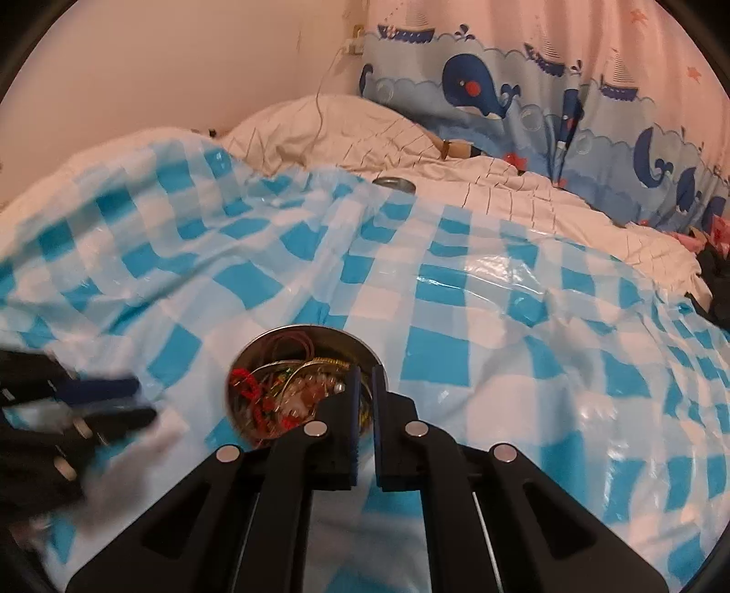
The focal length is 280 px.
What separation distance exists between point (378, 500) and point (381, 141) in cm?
90.4

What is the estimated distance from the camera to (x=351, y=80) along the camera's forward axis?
819 millimetres

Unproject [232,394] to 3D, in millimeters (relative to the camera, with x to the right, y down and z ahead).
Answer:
(-77, 51, 144)

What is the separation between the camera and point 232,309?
223 mm

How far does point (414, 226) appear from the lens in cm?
44.3

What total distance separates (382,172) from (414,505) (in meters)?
0.705

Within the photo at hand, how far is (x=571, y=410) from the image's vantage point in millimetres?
146

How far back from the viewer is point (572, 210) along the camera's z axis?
21.56 inches

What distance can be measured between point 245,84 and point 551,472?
45.82 inches

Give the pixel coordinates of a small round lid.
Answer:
[395, 183]

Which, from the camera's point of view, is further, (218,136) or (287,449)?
(218,136)

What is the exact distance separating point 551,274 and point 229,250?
41.8 cm

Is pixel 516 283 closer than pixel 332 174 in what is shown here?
Yes

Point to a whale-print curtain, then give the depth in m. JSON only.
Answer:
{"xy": [525, 91], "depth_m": 0.587}

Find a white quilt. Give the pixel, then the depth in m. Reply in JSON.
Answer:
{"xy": [502, 178], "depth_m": 0.659}

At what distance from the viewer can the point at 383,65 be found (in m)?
0.701

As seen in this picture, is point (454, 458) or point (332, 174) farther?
point (332, 174)

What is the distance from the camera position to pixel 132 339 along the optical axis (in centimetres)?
19.3

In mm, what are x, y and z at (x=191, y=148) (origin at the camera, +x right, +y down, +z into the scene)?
(-283, -257, 337)

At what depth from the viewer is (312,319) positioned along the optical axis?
24.6cm
